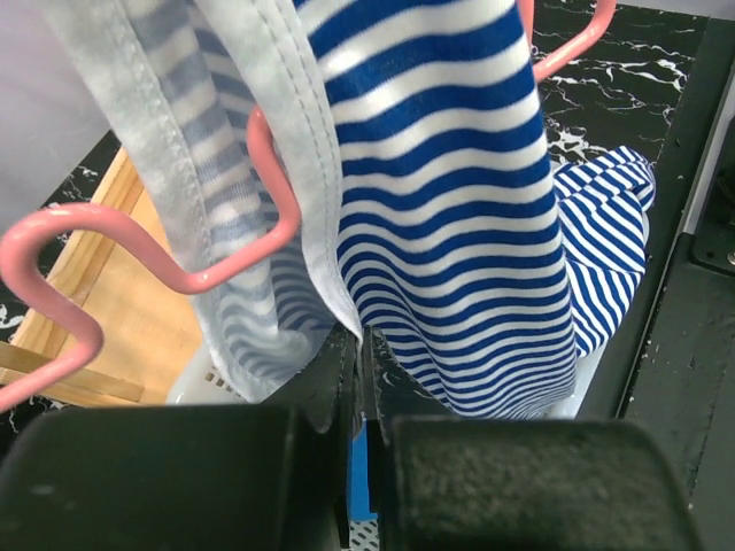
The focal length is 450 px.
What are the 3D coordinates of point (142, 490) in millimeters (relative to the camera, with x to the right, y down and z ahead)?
(-15, 14, 30)

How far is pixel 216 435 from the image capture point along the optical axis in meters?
0.037

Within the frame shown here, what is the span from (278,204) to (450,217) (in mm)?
42

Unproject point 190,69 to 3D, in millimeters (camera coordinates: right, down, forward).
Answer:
(-35, -41, 86)

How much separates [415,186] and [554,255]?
0.046 meters

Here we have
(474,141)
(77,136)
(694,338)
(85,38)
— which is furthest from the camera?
(77,136)

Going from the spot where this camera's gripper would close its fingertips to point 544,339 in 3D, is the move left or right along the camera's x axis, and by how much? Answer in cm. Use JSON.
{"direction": "right", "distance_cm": 6.2}

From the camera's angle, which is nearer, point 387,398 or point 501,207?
point 387,398

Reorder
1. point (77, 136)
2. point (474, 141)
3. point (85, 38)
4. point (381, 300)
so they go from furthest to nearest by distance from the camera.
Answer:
point (77, 136) → point (381, 300) → point (474, 141) → point (85, 38)

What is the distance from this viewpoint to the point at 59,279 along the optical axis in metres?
0.492

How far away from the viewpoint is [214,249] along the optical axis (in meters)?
0.108

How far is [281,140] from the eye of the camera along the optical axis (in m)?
0.084

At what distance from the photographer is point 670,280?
41.9 cm

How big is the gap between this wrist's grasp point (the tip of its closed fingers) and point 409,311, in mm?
20

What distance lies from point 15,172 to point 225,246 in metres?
0.643

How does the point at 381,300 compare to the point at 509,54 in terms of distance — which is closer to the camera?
the point at 509,54

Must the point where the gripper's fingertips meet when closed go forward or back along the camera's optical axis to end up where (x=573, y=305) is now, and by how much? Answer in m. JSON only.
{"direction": "forward", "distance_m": 0.145}

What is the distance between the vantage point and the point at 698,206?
17.46 inches

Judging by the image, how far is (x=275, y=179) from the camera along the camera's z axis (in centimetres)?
9.0

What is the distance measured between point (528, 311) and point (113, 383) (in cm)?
42.3

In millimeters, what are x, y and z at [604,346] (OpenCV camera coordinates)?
(199, 56, 376)

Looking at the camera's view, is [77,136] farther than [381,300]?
Yes

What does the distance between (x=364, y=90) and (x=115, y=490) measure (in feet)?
0.258

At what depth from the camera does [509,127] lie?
9.3cm

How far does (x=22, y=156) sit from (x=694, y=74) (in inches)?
32.92

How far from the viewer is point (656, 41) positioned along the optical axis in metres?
0.547

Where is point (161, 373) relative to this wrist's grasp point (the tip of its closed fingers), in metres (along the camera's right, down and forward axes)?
(-0.216, 0.079, 0.318)
